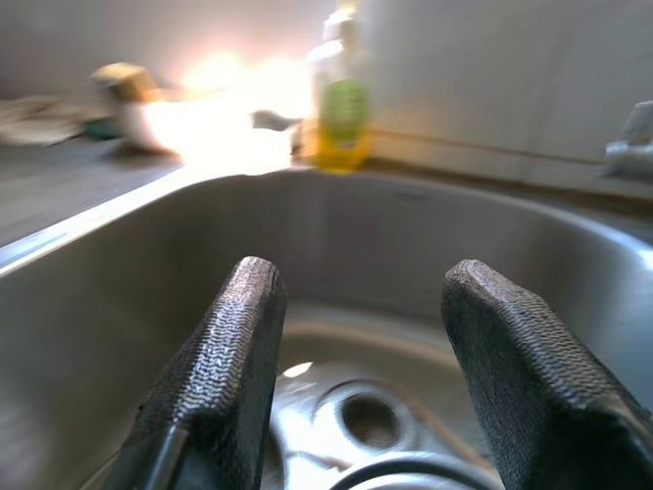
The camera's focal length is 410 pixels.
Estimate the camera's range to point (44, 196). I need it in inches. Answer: 13 in.
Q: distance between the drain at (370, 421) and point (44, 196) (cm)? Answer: 36 cm.
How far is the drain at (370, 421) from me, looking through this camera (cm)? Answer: 42 cm.
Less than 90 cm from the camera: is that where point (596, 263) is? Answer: Yes.
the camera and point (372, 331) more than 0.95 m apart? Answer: No.
